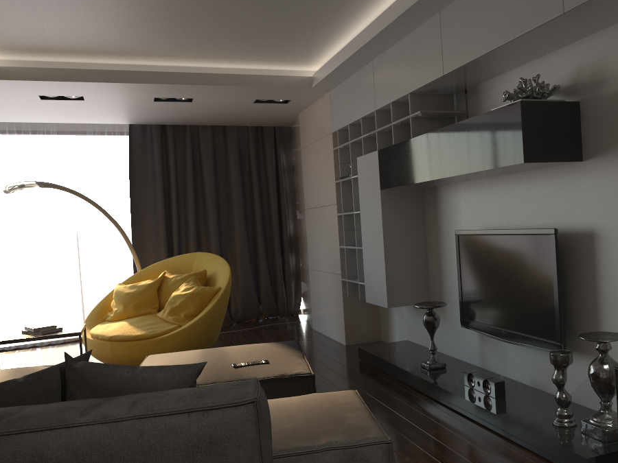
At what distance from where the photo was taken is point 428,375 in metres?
4.14

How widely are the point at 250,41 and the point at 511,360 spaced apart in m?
3.12

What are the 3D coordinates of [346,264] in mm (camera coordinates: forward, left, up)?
(5773, -361, -316)

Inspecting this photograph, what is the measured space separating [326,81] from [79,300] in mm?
4102

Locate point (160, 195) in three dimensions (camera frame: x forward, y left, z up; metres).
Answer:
(7.42, 1.75, 0.42)

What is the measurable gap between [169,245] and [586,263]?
5.49 m

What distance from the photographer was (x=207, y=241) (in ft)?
25.4

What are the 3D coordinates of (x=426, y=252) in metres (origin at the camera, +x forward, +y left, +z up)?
(4.95, -0.97, -0.18)

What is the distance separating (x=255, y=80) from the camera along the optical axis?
5.59 metres

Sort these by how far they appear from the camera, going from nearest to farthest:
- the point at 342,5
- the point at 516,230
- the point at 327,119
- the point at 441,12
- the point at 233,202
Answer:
the point at 516,230 < the point at 441,12 < the point at 342,5 < the point at 327,119 < the point at 233,202

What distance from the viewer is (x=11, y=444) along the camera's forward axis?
6.02 feet

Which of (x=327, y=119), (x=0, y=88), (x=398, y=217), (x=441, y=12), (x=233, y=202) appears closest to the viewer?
(x=441, y=12)

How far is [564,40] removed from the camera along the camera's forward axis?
306 cm

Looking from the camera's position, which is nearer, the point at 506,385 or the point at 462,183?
the point at 506,385

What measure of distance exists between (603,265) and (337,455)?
5.72 ft

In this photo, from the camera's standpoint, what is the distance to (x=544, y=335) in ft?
10.8

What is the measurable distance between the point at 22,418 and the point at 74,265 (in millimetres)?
5885

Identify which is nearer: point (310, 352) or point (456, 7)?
point (456, 7)

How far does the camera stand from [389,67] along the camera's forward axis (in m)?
4.51

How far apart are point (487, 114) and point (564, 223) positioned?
748 millimetres

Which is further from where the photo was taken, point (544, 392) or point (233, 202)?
point (233, 202)

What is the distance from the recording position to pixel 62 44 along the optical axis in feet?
15.8

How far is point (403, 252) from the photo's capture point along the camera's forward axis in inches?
193
